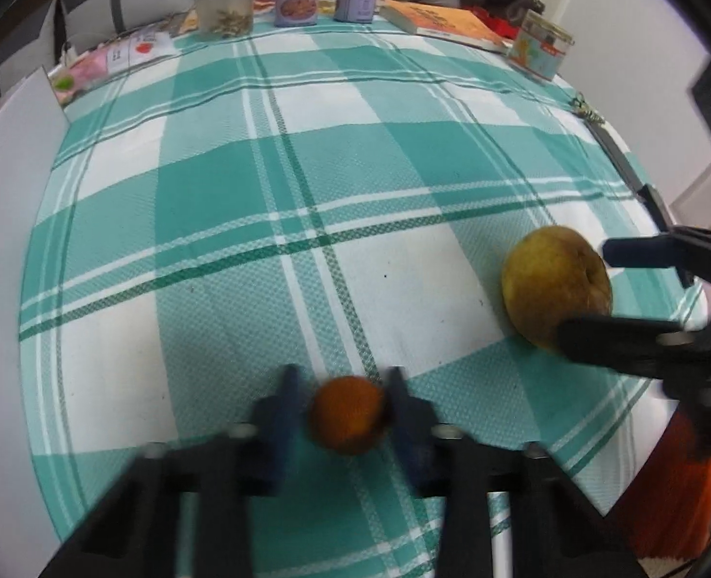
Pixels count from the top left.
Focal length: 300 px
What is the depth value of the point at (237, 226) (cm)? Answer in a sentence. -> Relative to the camera, the point at (237, 226) sits at a depth of 15 centimetres.
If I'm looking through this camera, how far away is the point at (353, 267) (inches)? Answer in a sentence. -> Seen from the camera, the point at (353, 267) lies at a depth of 6 inches.
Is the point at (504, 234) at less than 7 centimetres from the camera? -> No.
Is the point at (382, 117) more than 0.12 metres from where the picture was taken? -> Yes.
